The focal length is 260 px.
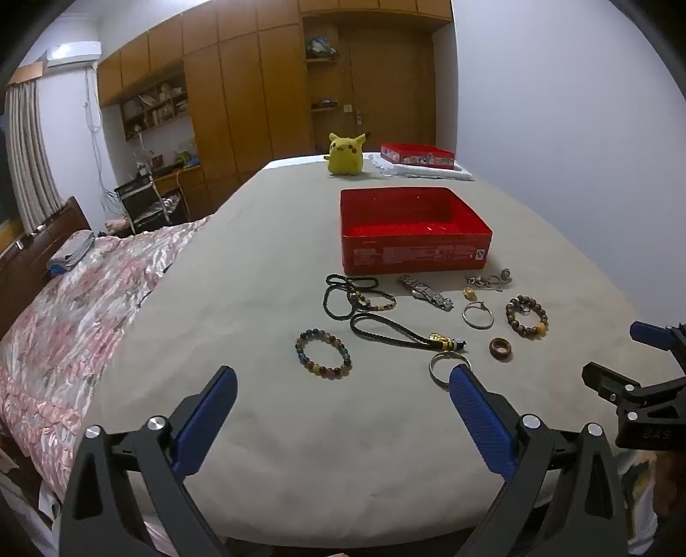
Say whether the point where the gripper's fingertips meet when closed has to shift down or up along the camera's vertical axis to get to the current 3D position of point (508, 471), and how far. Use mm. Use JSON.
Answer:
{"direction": "down", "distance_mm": 19}

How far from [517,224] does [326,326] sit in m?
0.554

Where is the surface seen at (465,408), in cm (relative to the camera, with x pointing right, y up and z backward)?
(5.1, -4.8, -9.3)

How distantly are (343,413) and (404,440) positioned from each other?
0.214 ft

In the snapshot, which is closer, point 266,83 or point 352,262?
point 352,262

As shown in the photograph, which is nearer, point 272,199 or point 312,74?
point 272,199

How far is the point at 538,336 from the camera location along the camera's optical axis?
28.0 centimetres

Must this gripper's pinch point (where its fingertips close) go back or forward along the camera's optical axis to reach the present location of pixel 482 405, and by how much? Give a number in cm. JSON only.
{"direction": "back", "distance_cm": 5.1}

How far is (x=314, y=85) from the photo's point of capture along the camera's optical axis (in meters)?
1.866

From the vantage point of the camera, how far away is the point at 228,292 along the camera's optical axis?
39.9 centimetres

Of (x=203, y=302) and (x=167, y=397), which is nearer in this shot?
(x=167, y=397)

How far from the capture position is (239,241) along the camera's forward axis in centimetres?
53.5

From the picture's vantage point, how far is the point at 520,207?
0.643m

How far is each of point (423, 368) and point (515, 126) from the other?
1.740 meters

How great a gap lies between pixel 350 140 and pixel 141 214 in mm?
2325

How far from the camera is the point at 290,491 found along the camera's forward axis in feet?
0.582

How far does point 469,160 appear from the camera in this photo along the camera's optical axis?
187.1cm

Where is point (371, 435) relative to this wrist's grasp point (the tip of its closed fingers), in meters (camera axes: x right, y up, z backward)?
(0.027, -0.099, -0.086)

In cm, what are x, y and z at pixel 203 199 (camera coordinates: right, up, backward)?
(-142.0, 93.6, -227.6)

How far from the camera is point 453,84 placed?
1713mm

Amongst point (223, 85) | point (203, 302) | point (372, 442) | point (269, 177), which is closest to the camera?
point (372, 442)

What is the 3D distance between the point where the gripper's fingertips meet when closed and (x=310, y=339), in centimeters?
18.9

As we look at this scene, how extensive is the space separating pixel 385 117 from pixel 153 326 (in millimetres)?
2896

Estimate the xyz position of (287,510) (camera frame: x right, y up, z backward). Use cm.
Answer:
(-4.7, -18.7, -16.3)

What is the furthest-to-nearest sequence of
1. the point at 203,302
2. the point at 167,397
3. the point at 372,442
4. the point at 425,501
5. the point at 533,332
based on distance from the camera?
the point at 203,302, the point at 533,332, the point at 167,397, the point at 372,442, the point at 425,501

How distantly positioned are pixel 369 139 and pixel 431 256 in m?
2.672

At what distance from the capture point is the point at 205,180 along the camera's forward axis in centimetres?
215.2
